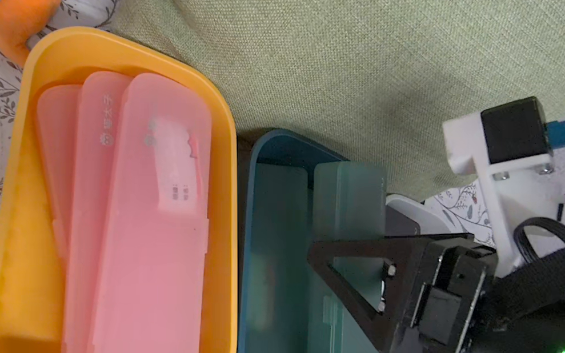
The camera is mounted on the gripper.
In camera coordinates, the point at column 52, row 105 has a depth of 252mm.
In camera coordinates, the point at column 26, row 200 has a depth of 240mm.
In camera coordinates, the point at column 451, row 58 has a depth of 309mm.
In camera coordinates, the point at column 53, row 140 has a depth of 245mm.
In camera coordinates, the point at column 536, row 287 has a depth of 215mm.
